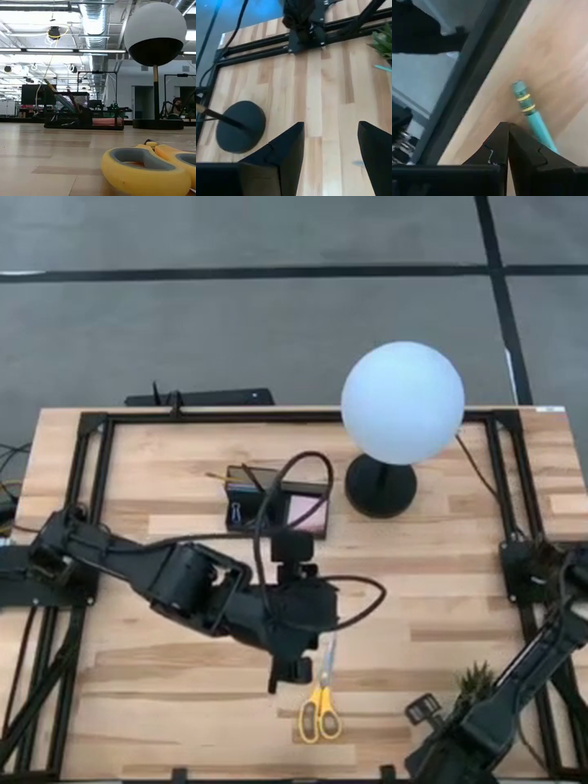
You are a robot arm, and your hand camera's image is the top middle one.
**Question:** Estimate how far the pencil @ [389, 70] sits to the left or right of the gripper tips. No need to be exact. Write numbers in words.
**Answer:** eighteen centimetres right

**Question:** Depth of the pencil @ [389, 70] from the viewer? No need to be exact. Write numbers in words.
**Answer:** forty-six centimetres

